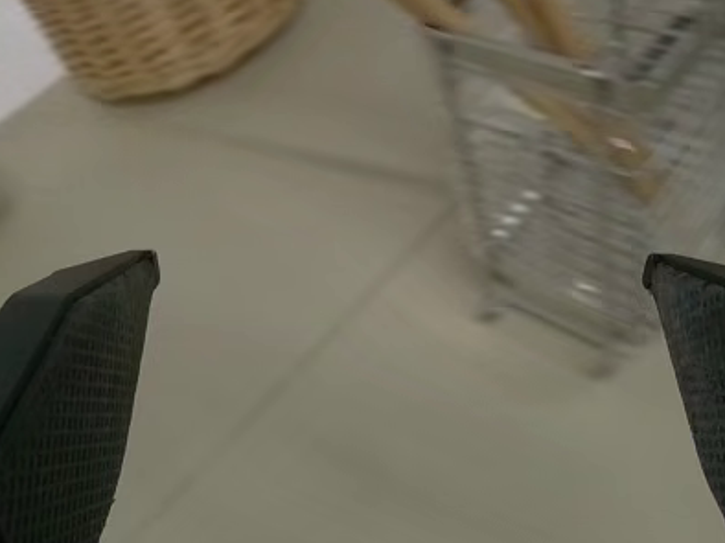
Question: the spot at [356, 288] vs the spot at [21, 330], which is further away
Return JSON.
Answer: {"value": "spot at [356, 288]"}

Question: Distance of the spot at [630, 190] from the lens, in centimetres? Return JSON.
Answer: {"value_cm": 21.6}

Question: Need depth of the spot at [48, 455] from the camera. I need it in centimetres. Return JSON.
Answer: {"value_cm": 6.7}

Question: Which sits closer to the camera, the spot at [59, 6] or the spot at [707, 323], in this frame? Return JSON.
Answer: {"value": "spot at [707, 323]"}

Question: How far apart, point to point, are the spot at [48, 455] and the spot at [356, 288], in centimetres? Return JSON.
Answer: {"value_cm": 27.6}

